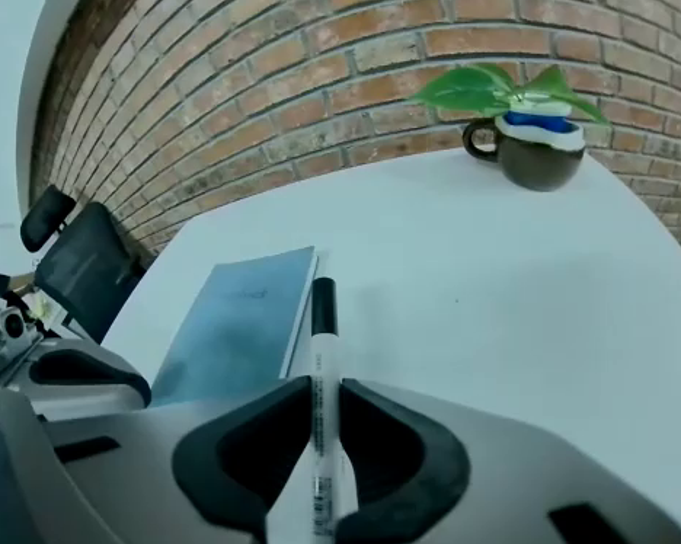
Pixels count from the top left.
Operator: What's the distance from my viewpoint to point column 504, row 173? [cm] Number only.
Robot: 21.5
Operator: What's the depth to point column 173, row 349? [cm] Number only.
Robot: 19.0
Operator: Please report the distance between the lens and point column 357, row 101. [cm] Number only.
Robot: 35.1
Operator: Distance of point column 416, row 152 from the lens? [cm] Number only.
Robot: 40.6
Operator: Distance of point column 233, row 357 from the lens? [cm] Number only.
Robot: 16.0
